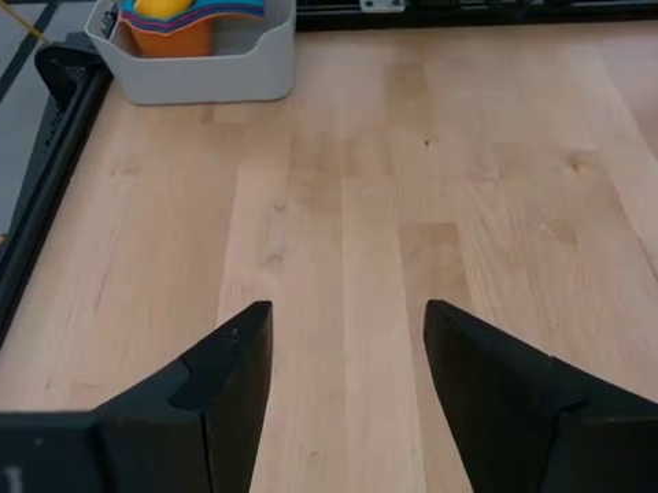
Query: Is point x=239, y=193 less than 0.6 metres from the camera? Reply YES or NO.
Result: YES
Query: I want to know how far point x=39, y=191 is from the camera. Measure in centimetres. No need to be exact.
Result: Maybe 37 centimetres.
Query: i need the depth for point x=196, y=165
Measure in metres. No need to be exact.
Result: About 0.41 metres from the camera.
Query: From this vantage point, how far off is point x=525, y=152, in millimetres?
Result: Estimated at 410 millimetres.
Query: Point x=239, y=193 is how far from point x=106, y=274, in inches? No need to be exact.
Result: About 5 inches, straight-line.
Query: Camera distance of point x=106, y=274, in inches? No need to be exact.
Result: 14 inches, roughly.
